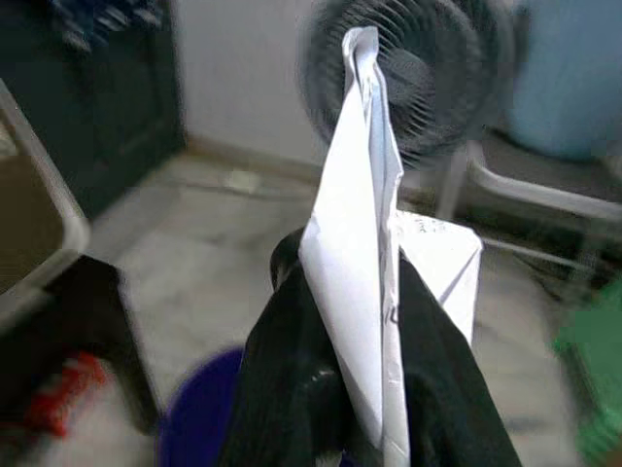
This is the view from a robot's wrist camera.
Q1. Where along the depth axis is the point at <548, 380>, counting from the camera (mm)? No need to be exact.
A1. 923 millimeters

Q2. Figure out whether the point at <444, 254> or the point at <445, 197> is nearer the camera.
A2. the point at <444, 254>

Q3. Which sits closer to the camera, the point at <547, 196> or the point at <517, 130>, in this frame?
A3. the point at <547, 196>

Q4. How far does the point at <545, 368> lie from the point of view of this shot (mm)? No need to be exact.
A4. 948 millimeters

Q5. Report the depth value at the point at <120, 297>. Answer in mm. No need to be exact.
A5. 542 millimeters

